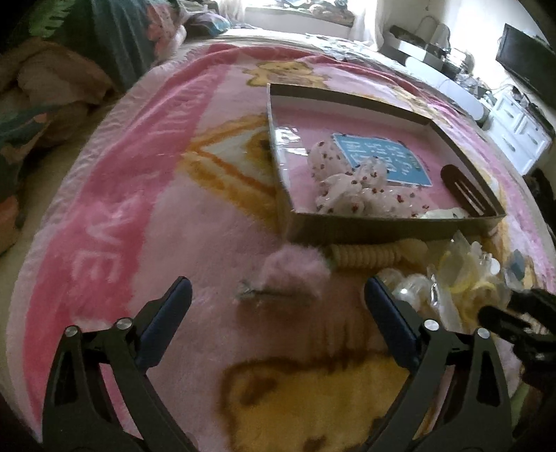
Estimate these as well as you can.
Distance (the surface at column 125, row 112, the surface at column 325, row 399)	39.2 cm
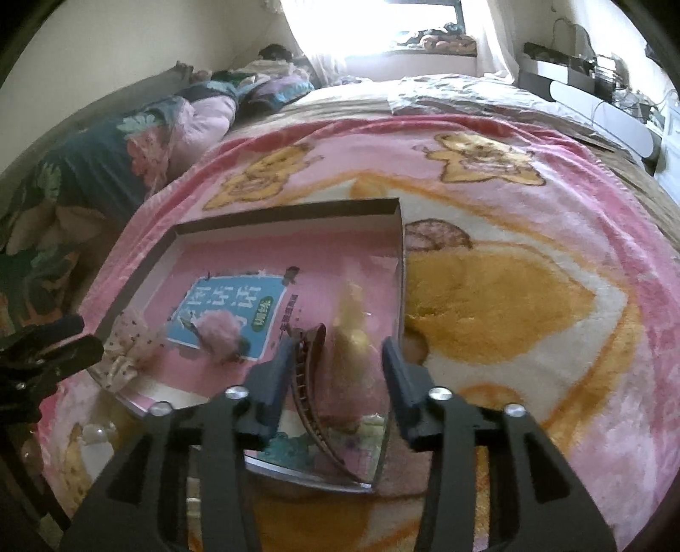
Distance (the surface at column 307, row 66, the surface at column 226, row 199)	224.6 cm
